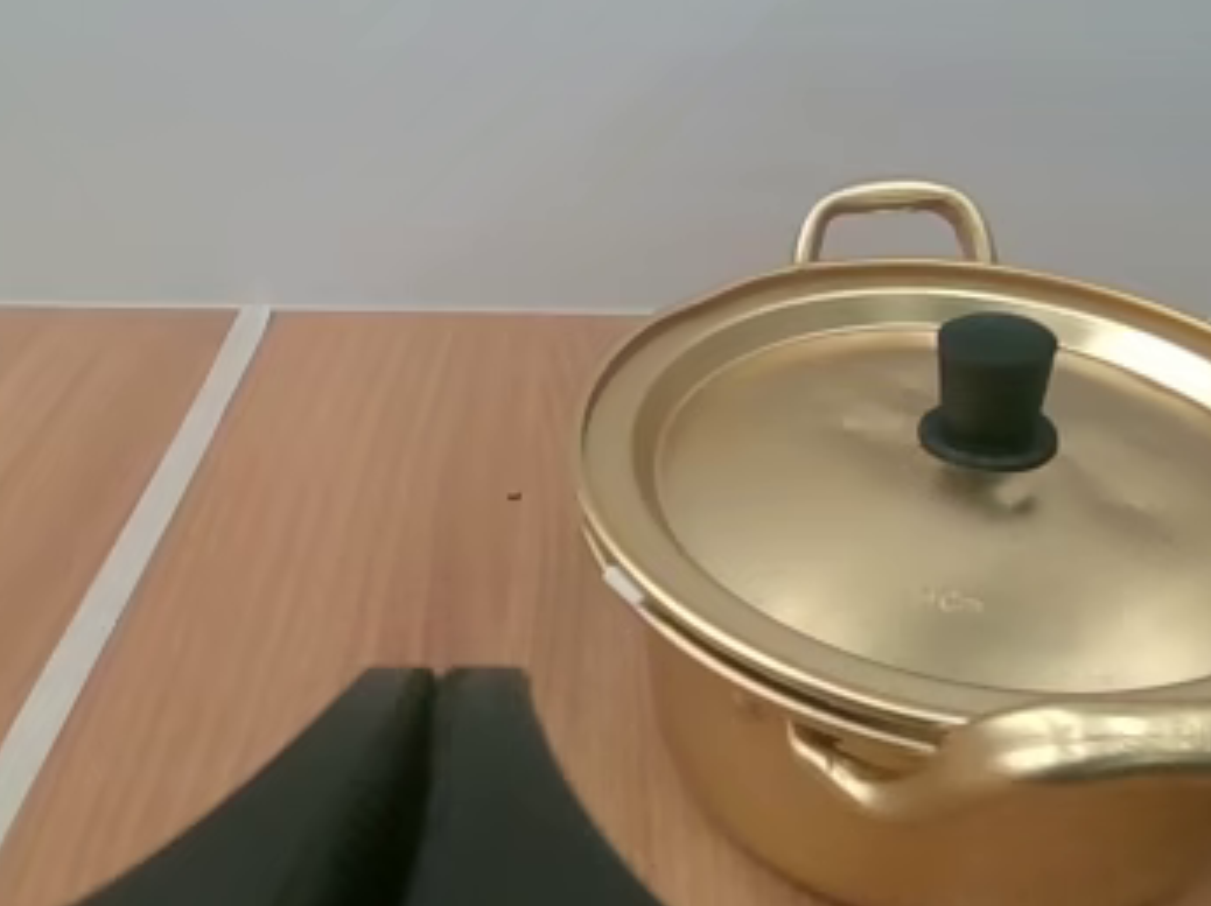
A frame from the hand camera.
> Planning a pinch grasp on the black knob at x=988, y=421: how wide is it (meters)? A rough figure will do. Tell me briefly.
Just about 0.02 m.
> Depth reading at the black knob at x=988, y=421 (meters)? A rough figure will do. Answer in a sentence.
It's 0.27 m away.
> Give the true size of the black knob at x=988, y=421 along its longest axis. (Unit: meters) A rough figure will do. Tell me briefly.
Roughly 0.03 m.
